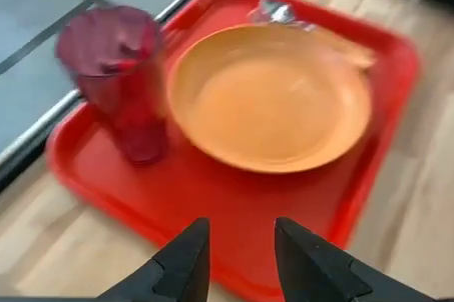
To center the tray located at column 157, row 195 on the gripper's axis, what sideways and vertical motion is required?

78 millimeters left and 91 millimeters down

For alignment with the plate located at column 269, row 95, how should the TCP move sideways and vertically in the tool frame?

60 millimeters right and 9 millimeters up

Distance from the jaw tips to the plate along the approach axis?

~357 millimeters

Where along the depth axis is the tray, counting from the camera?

~370 millimeters

